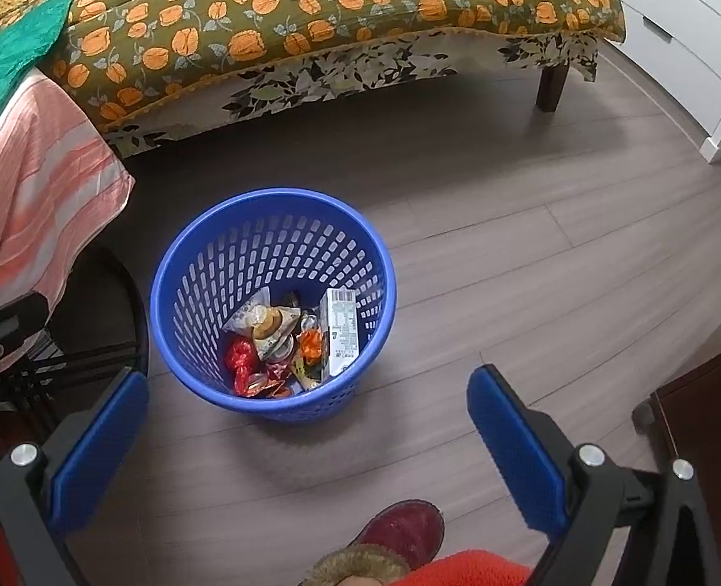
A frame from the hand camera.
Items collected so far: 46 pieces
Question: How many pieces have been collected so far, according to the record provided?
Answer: 46 pieces

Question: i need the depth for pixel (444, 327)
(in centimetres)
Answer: 63 cm

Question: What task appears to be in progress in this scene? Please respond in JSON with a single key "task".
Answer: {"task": "handling household waste at a bin"}

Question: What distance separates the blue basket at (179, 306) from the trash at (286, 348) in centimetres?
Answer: 18 cm

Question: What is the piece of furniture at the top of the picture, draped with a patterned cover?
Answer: A bed

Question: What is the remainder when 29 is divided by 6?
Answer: 5

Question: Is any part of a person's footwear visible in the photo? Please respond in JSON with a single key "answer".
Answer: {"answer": "yes"}

